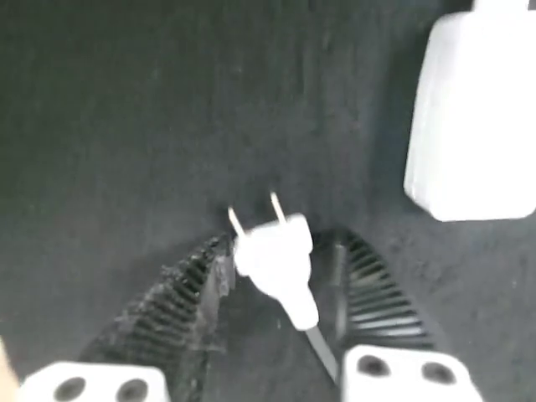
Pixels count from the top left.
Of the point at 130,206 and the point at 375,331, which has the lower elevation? the point at 130,206
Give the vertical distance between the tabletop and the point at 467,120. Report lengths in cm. 2.0 centimeters
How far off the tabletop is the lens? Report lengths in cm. 10.4 centimeters
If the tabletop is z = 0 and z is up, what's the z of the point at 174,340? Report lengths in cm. 3.9 centimeters
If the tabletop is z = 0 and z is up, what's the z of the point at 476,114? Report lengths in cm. 2.0 centimeters
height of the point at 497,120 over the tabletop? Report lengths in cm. 2.1 centimeters
